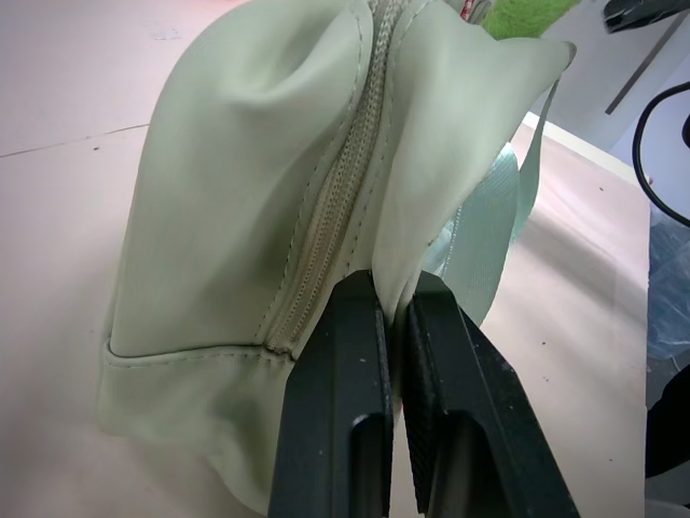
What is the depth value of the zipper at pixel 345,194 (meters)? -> approximately 0.095 m
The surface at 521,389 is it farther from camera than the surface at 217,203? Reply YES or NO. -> NO
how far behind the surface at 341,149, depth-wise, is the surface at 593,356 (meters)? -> approximately 0.180 m
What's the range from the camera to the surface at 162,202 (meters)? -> approximately 0.089 m
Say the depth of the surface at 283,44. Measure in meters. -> approximately 0.090 m
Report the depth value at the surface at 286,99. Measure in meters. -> approximately 0.084 m
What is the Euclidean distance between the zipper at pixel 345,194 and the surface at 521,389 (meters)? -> approximately 0.054 m
